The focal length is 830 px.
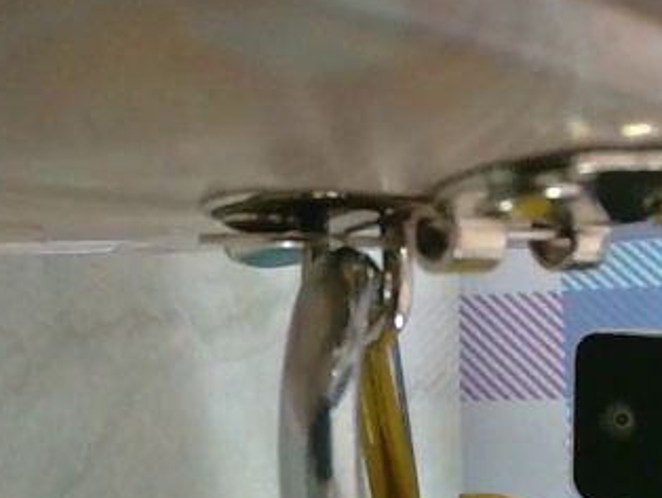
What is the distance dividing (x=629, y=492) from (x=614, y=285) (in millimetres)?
500

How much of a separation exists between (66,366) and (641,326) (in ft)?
1.78

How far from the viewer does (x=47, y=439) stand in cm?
19.5

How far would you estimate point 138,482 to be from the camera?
0.23m

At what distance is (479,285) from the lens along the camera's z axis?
0.70 metres

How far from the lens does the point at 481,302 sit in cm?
69.3

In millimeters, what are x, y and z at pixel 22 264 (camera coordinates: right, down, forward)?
(-68, 3, 189)

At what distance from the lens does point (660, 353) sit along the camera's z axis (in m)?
0.18

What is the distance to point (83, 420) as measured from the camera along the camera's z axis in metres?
0.21

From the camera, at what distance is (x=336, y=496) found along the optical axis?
6.5 centimetres

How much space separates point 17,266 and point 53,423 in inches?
1.48

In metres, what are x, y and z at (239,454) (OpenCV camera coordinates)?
(-0.030, 0.069, 0.282)

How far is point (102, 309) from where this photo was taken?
8.49 inches

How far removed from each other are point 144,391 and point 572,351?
497 mm

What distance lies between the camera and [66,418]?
7.93 inches

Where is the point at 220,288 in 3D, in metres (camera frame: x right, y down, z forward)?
(-0.036, 0.013, 0.274)
